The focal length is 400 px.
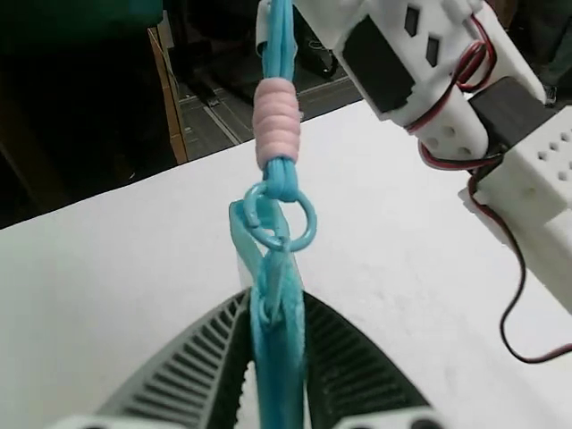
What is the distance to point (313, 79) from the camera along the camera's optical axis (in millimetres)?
2468

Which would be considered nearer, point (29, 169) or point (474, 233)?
point (474, 233)

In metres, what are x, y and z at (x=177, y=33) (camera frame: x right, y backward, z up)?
(-0.621, -2.316, 1.037)

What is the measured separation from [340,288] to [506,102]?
0.967 ft

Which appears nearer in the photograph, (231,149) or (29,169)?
(231,149)

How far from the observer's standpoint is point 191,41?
8.161ft

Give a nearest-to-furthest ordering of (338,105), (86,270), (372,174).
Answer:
1. (86,270)
2. (372,174)
3. (338,105)

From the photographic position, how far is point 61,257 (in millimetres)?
488

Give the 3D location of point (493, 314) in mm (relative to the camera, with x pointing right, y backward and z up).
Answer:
(228, -444, -108)

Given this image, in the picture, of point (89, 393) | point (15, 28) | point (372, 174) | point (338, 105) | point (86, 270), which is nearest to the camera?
point (89, 393)

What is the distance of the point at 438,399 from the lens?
0.380 m

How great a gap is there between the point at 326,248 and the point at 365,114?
1.030ft

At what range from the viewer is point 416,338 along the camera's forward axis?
42.0 centimetres

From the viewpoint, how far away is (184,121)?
84.76 inches

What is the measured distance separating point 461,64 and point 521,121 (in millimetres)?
41

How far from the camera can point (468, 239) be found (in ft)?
1.698

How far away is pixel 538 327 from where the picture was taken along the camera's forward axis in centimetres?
43.3

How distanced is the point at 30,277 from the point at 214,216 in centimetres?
22.3

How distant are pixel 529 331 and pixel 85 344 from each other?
46.2cm

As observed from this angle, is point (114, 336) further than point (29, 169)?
No

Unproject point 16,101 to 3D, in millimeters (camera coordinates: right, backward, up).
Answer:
(-780, -1169, 329)

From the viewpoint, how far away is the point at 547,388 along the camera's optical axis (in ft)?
1.275

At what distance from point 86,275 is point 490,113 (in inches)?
17.43
